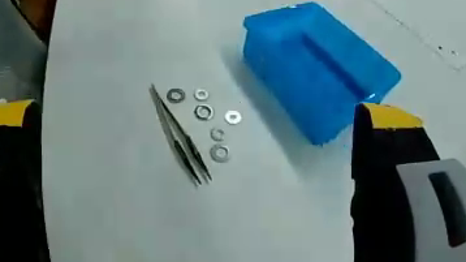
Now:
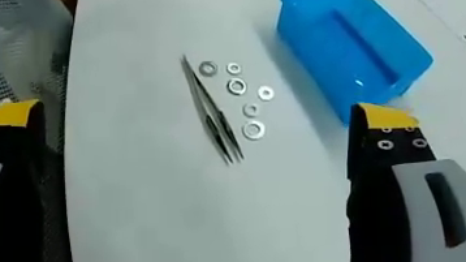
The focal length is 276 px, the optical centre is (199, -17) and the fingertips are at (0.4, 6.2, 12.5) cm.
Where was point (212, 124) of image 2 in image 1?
[180, 149]
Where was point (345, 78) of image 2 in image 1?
[312, 98]
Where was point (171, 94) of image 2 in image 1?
[140, 121]
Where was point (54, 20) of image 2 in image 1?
[28, 50]
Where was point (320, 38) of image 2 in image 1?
[286, 61]
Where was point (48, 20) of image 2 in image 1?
[23, 50]
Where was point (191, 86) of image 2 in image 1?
[160, 113]
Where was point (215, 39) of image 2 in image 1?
[183, 66]
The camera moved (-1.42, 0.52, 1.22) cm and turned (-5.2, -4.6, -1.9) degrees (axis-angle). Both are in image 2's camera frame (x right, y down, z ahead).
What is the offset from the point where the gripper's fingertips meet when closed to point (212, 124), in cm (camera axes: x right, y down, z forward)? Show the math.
Match in image 1: (180, 149)
Lens distortion: too large to triangulate
Depth by eye ~ 21.4 cm
Right of the camera ~ 1.1 cm
Down from the camera ~ 12.1 cm
Offset = (right, down, depth) - fingertips = (1.1, 12.1, 21.4) - (0.4, 6.2, 12.5) = (0.7, 5.9, 8.9) cm
Between the fingers? no
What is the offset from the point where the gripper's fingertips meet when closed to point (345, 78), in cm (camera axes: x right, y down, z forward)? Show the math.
Match in image 1: (312, 98)
Lens distortion: too large to triangulate
Depth by eye ~ 21.0 cm
Right of the camera ~ 13.0 cm
Down from the camera ~ 8.5 cm
Offset = (right, down, depth) - fingertips = (13.0, 8.5, 21.0) - (0.4, 6.2, 12.5) = (12.6, 2.3, 8.5) cm
Between the fingers? no
